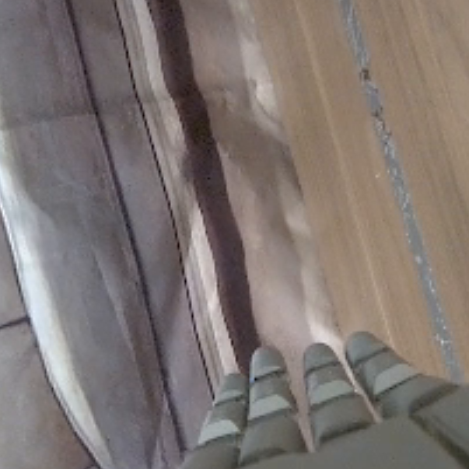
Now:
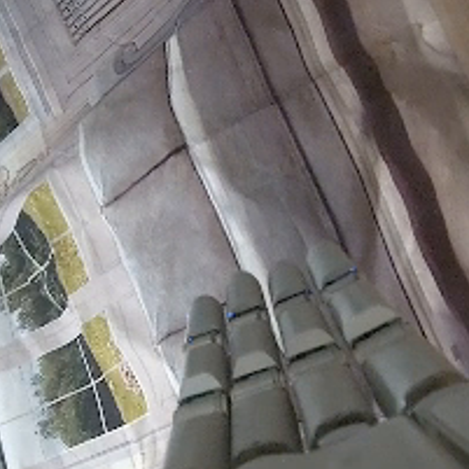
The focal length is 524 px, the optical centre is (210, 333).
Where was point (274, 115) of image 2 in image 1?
[89, 126]
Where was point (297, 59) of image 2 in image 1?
[125, 73]
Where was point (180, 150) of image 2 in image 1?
out of view
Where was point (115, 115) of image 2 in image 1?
out of view
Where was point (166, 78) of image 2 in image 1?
out of view
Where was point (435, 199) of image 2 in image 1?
[243, 263]
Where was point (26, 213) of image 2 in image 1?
out of view
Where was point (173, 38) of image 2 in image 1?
out of view
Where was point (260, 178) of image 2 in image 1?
[61, 192]
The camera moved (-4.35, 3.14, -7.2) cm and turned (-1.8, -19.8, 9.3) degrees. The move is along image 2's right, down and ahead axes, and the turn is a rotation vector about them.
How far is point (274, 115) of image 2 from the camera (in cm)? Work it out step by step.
In image 1: (89, 126)
Lens distortion: small, but non-square pixels can throw off triangulation
Estimated depth ≈ 62.7 cm
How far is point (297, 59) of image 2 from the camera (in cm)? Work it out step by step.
In image 1: (125, 73)
Lens distortion: small, but non-square pixels can throw off triangulation
Estimated depth ≈ 62.5 cm
